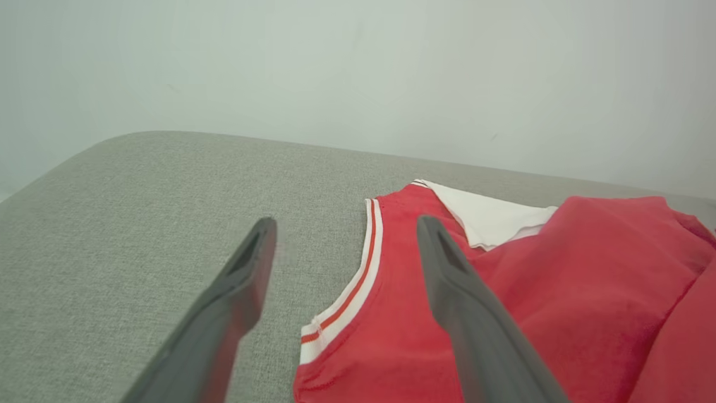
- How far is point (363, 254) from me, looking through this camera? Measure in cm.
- Around 25.0cm
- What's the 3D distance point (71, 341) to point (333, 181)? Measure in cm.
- Around 24.7cm
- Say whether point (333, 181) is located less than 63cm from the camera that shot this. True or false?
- True
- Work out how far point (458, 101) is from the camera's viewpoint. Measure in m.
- Around 0.602m
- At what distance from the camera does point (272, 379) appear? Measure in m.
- Around 0.179m
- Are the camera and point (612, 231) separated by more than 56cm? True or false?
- False
